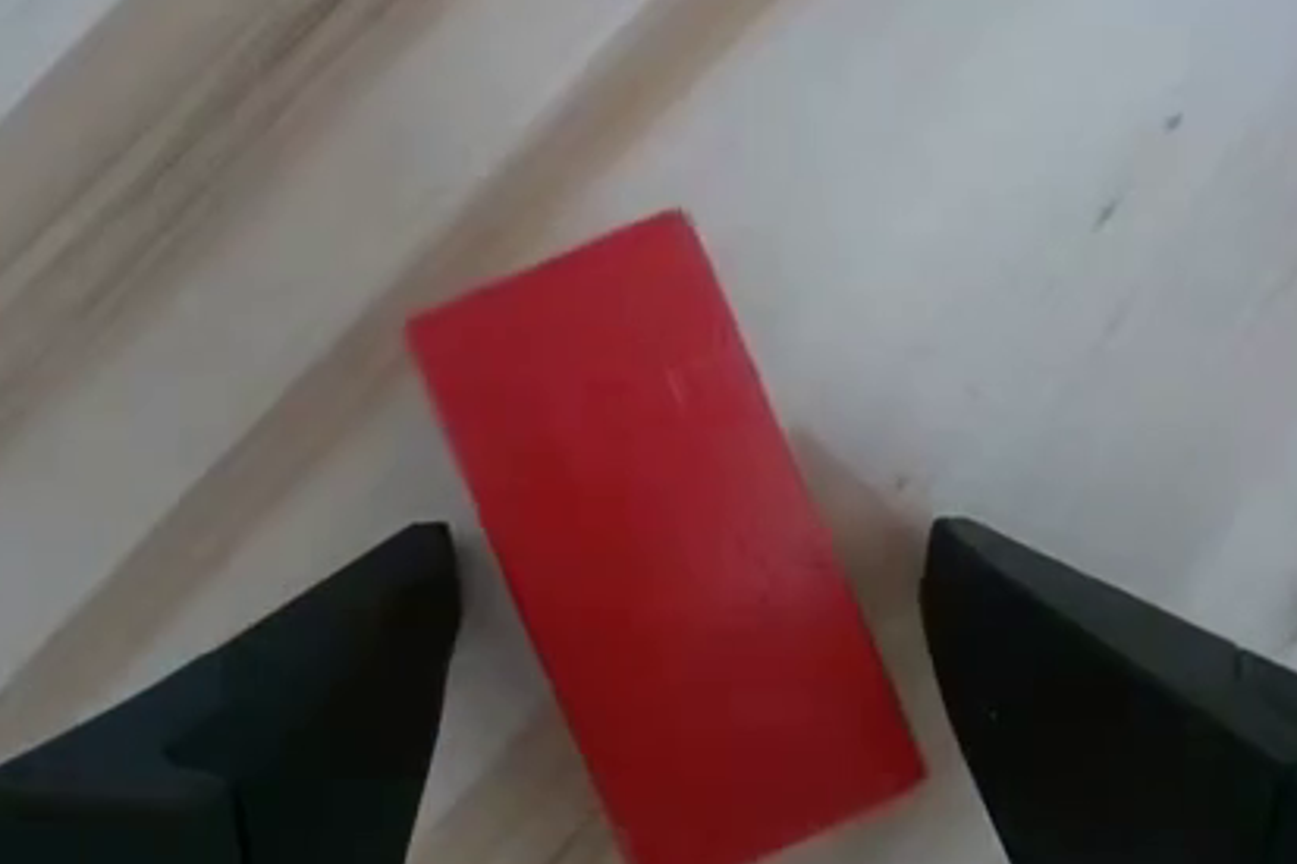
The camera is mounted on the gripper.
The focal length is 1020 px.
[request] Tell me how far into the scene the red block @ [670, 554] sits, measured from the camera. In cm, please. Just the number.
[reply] 7.9
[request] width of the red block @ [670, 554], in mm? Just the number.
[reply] 24
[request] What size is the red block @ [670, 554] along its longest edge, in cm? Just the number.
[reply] 4.9
